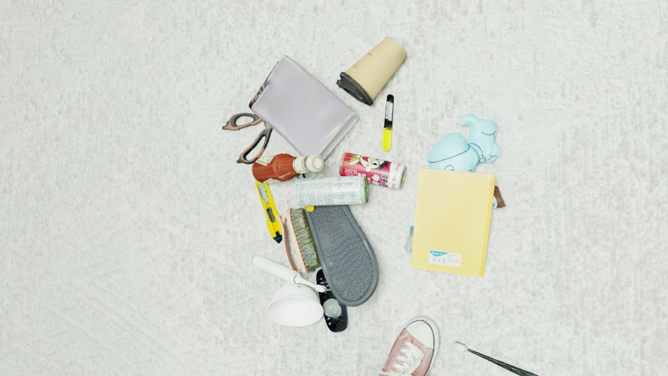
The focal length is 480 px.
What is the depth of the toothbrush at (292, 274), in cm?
100.2
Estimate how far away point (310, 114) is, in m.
0.971
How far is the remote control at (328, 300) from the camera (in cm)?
101.7
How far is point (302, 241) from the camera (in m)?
0.997
